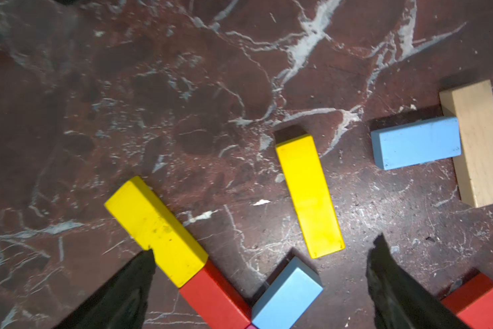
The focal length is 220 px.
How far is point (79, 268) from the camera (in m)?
0.202
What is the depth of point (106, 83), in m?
0.188
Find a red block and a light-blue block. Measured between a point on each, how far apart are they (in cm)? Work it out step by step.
Red block: pixel (210, 294), depth ≈ 18.6 cm
Light-blue block: pixel (423, 141), depth ≈ 17.2 cm
Difference across the image ≈ 20.5 cm
Depth difference = 18.6 - 17.2 = 1.4 cm
Straight-line distance = √(difference across the image² + depth difference²) = √(20.5² + 1.4²) = 20.5 cm
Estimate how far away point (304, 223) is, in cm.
18.0
